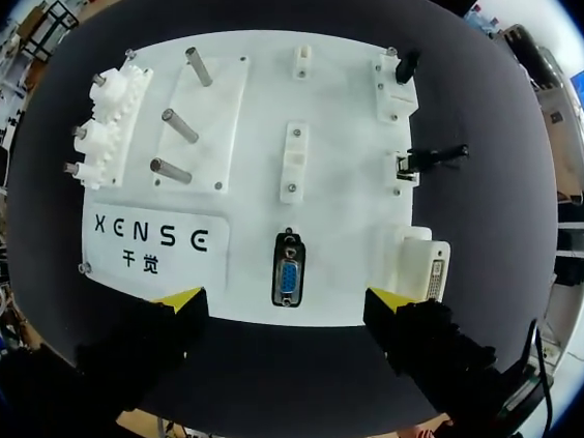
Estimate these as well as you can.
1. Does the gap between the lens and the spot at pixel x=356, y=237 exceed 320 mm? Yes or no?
no
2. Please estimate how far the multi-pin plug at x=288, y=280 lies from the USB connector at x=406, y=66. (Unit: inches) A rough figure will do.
6
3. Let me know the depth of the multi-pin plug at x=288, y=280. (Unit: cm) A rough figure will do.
10
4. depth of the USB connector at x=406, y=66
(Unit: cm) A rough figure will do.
11
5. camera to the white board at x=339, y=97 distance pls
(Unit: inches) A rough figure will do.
6
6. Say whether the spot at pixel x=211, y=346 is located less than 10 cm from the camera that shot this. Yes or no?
no
